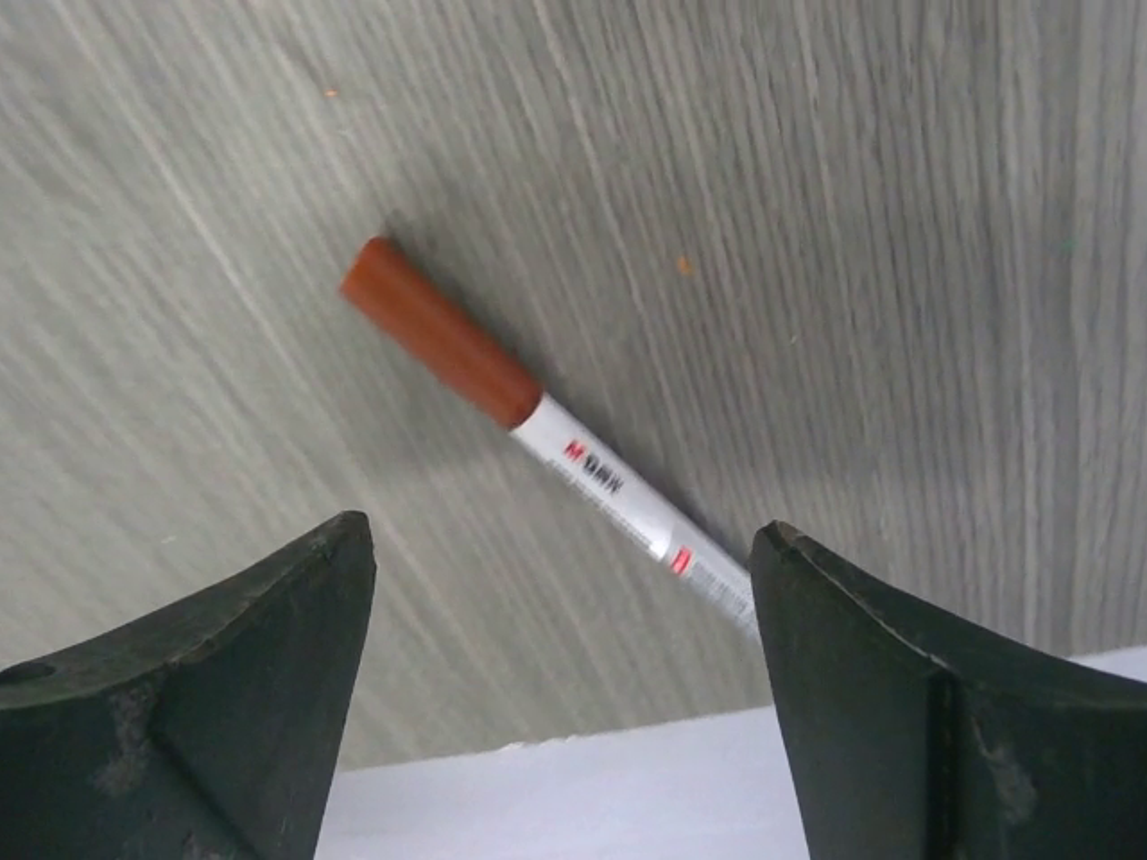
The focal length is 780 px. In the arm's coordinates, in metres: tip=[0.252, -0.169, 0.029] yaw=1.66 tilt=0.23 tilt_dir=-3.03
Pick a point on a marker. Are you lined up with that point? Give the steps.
Marker: pixel (386, 287)
Going straight down, the gripper lands at: (560, 492)
Gap right in the picture ≈ -0.030 m
Gap up in the picture ≈ 0.044 m
Picture right, in the arm's axes = (cos(yaw), sin(yaw)) = (cos(1.66), sin(1.66)) = (-0.089, 0.996)
Picture up, in the arm's axes = (-sin(yaw), cos(yaw)) = (-0.996, -0.089)
Move = gap right × picture right + gap up × picture up = -0.030 × (-0.089, 0.996) + 0.044 × (-0.996, -0.089) = (-0.041, -0.034) m
Target = tip + move = (0.252, -0.169) + (-0.041, -0.034) = (0.211, -0.203) m
Length of the move = √((-0.041)² + (-0.034)²) = 0.053 m
Lined up (within 0.02 m)? 0.053 ≥ 0.02, so no
